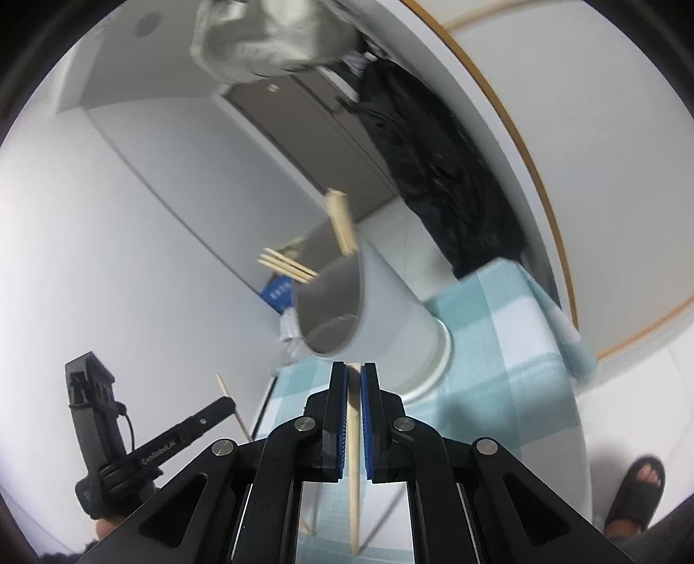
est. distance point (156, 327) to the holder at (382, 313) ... 46.9 inches
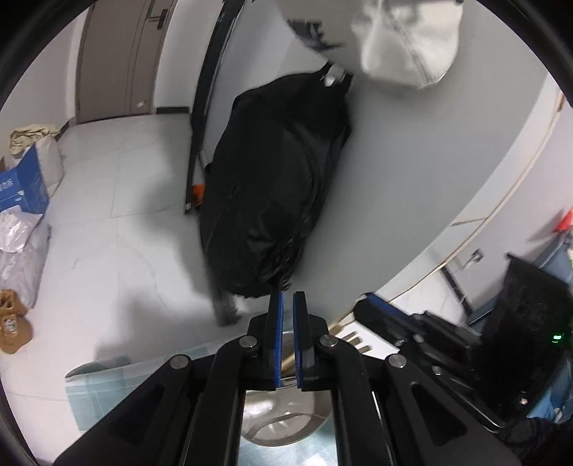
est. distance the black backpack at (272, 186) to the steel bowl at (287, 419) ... 11.0 inches
